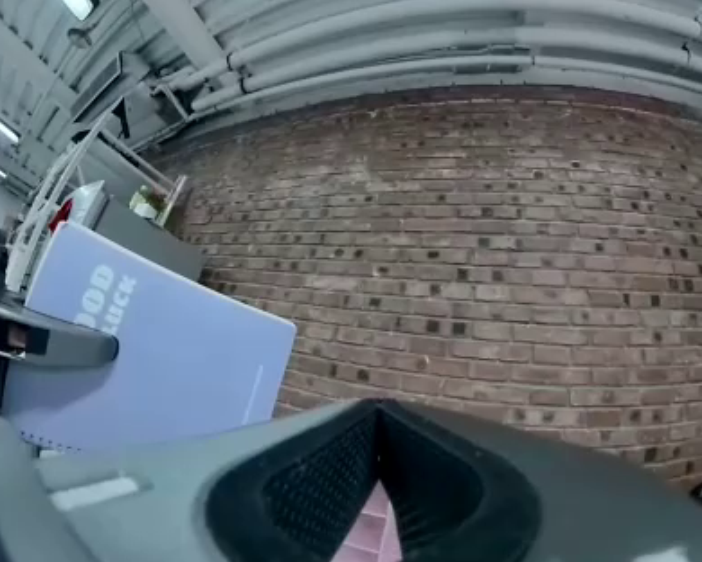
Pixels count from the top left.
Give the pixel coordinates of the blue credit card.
This photo doesn't show any blue credit card.
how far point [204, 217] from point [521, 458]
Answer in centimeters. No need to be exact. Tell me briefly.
Somewhere around 162 cm.
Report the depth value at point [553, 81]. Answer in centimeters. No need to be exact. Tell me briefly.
Depth: 94 cm.
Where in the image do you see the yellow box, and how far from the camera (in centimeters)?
I can't answer that: there isn't a yellow box in the photo.
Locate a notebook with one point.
[146, 339]
